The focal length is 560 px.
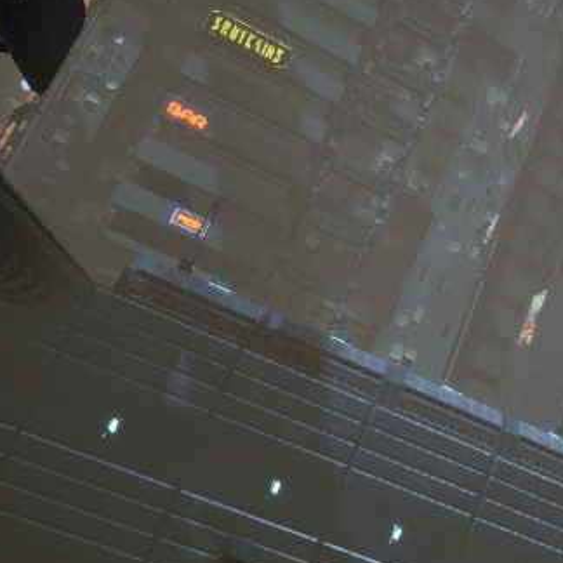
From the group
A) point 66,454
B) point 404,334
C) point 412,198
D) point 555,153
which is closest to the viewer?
point 66,454

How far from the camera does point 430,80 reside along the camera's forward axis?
139 feet

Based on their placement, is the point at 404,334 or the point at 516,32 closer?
the point at 404,334

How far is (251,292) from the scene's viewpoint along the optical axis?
33663mm

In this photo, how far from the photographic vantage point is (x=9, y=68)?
2078 inches

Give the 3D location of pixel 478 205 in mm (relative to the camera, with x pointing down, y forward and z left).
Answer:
(-5343, 39934, -14373)

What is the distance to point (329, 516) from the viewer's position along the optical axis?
2169 centimetres

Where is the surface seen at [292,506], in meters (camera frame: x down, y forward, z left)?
(9.14, 21.58, -0.45)

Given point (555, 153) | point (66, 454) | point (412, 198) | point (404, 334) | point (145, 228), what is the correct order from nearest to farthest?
1. point (66, 454)
2. point (145, 228)
3. point (404, 334)
4. point (412, 198)
5. point (555, 153)

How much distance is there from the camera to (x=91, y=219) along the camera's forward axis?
37382 millimetres

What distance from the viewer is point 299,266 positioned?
37.5m

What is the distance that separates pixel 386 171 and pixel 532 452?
2308 cm

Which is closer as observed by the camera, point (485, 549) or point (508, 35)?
point (485, 549)

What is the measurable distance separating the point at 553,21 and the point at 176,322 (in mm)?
40087

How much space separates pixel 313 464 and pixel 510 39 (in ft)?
124

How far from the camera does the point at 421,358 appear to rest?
36435 millimetres

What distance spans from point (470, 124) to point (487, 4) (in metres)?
10.2

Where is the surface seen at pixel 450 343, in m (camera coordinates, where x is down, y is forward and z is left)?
(4.27, 36.91, -11.73)

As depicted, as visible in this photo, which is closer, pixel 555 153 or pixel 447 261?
pixel 447 261

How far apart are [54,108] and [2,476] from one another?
23352 millimetres

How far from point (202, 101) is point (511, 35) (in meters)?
24.7

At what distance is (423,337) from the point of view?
36847mm

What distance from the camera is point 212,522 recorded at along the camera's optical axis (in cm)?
2103
